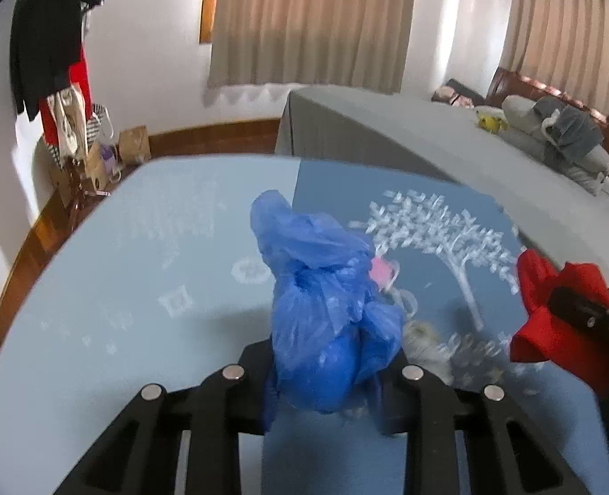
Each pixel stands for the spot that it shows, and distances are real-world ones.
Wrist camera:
Q: How far does the spot at pixel (226, 86) sit from the spot at pixel (542, 130)? Roughly is fine.
A: roughly 205cm
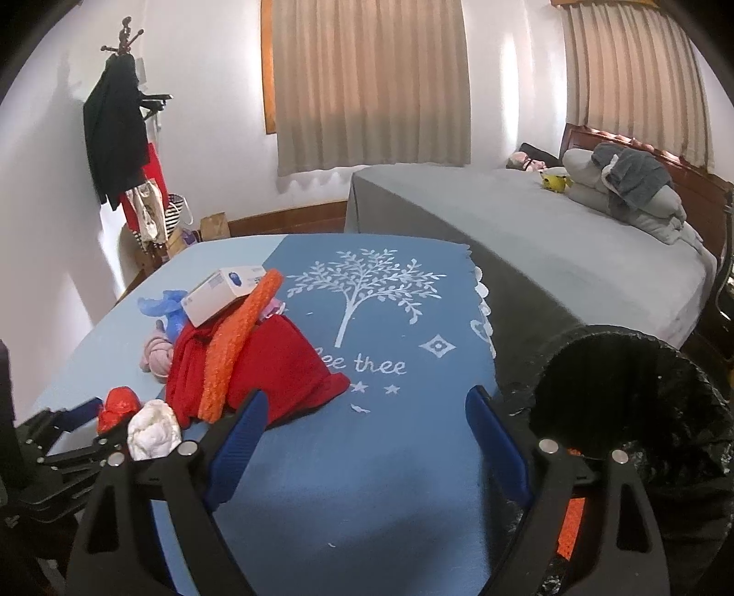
Q: How far does the spot at pixel (453, 147) sit from the spot at pixel (457, 89)? Roughly is fine.
A: roughly 56cm
